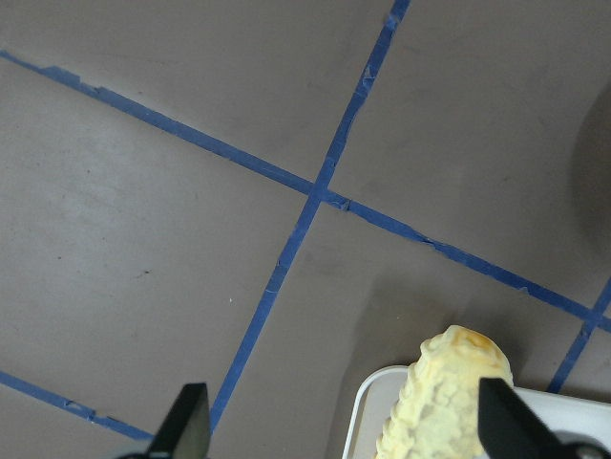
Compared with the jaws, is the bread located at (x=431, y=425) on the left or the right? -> The answer is right.
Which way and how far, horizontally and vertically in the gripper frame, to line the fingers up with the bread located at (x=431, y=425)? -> Go 0.07 meters right and 0.09 meters down.
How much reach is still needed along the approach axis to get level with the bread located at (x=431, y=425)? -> 0.13 meters forward.
